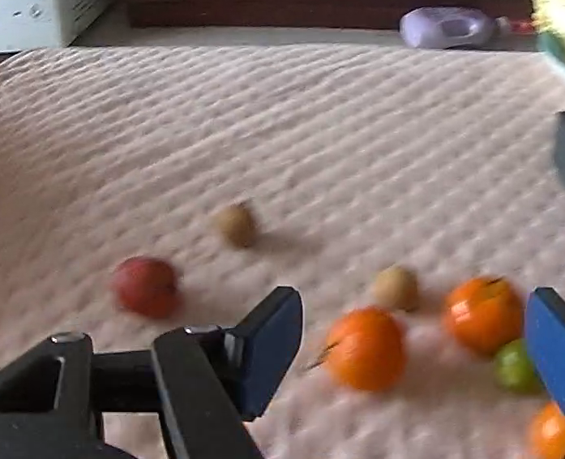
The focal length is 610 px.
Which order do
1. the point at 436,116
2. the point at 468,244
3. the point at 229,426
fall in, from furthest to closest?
the point at 436,116 > the point at 468,244 > the point at 229,426

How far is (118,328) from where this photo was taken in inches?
12.35

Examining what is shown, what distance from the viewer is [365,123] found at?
1.520ft

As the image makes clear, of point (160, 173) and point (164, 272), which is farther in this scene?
point (160, 173)

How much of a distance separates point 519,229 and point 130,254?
0.239m

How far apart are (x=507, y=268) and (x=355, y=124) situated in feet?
0.609

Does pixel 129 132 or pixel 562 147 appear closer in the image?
pixel 562 147

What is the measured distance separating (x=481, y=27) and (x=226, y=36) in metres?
0.779

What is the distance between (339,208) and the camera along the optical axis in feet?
1.259

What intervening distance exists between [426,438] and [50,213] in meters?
0.279

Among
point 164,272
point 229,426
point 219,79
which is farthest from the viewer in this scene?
point 219,79

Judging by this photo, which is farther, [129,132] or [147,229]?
[129,132]

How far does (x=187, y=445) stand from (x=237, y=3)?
188.7cm

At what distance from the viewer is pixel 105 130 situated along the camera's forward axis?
0.475 meters

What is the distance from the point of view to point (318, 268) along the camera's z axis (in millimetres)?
343

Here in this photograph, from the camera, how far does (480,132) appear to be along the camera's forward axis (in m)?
0.446

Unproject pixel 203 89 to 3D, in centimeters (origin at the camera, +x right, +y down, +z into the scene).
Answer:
(-7.2, -12.1, 52.2)

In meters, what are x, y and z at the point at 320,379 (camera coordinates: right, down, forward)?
(0.016, 0.071, 0.283)

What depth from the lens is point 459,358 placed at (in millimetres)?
284

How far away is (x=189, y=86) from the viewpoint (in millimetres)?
527

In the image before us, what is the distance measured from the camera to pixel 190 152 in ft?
1.455

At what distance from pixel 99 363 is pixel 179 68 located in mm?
495

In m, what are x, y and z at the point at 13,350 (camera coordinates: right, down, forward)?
(-0.149, 0.068, 0.302)
